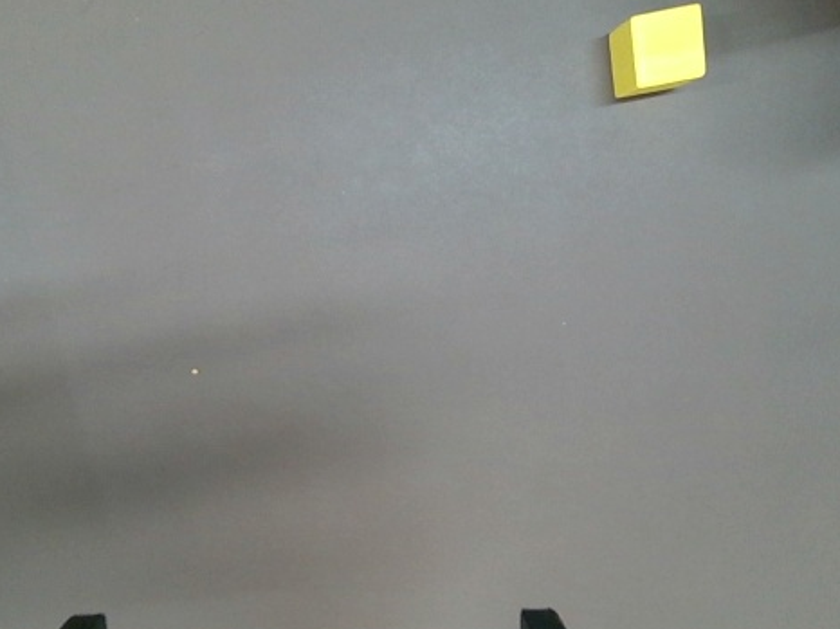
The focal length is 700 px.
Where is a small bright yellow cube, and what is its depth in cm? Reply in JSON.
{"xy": [655, 47], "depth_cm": 49.2}
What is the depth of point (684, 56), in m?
0.493
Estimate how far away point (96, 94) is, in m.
0.547
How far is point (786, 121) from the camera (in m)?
0.542
